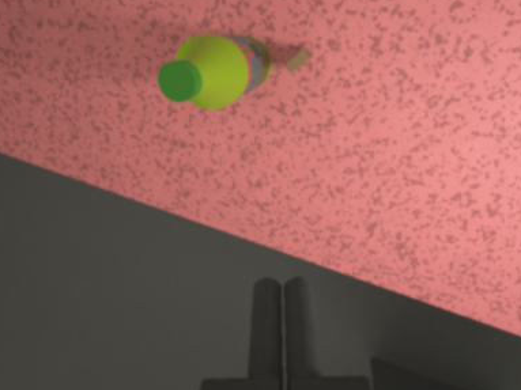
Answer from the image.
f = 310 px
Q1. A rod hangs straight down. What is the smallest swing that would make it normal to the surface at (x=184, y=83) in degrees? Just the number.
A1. 0

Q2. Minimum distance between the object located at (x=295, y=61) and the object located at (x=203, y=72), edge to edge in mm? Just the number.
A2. 28

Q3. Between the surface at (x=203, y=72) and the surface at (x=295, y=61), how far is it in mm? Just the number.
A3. 119

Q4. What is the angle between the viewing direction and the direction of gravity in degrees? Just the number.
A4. 31

